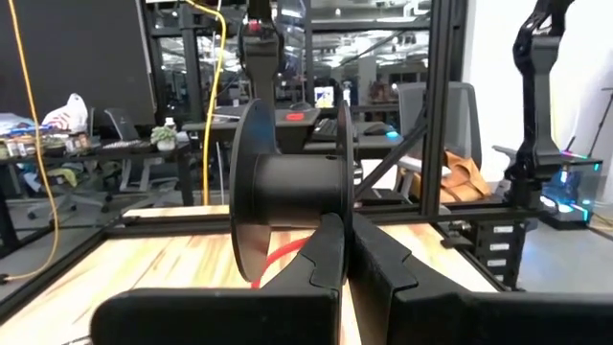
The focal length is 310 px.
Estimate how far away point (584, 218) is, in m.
2.396
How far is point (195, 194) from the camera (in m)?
2.547
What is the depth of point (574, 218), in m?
2.420
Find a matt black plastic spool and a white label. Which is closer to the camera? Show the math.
Matt black plastic spool: at (290, 188), depth ≈ 11.9 cm
White label: at (496, 247), depth ≈ 72.3 cm
Depths: 11.9 < 72.3
Closer: matt black plastic spool
